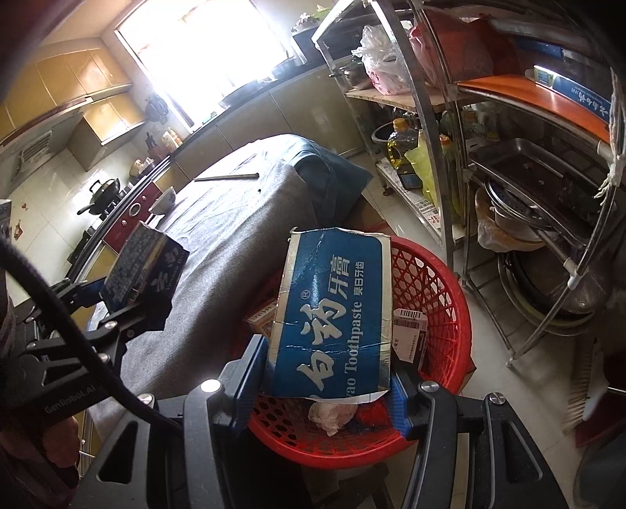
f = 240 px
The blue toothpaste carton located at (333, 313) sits 10.4 centimeters from the camera.
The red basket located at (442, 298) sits 20.2 centimeters from the camera.
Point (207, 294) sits 23.6 centimeters from the camera.
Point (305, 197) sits 29.7 centimeters from the camera.
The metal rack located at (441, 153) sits 41.3 centimeters from the camera.
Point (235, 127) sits 134.9 centimeters from the camera.
